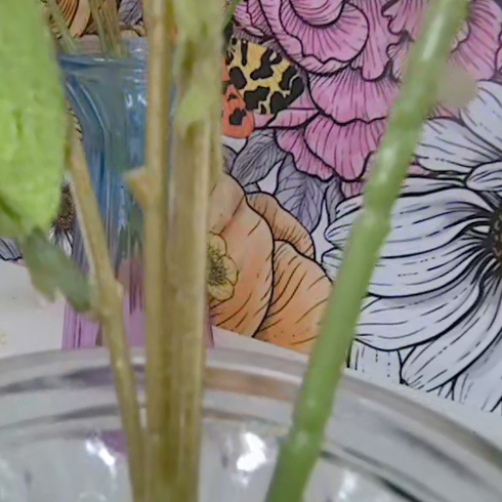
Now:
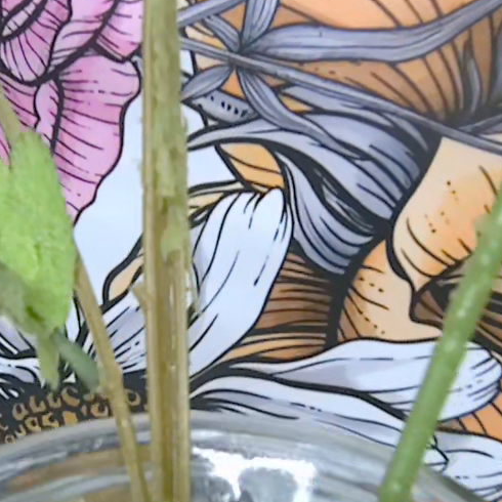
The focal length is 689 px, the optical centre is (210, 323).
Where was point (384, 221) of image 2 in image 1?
out of view
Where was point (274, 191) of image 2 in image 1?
out of view
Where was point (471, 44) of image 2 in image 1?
out of view
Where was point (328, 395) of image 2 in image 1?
out of view
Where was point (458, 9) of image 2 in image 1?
out of view
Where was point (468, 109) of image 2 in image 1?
out of view
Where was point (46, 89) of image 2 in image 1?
out of view
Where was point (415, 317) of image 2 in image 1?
out of view
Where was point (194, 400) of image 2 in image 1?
out of view
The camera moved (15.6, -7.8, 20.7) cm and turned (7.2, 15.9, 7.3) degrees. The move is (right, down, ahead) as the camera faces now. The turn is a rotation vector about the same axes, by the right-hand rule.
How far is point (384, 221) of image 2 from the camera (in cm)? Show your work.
Match in image 1: out of view, so can't triangulate
Estimated depth: about 23.6 cm
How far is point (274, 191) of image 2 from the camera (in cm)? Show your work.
Match in image 1: out of view, so can't triangulate
Estimated depth: about 24.2 cm
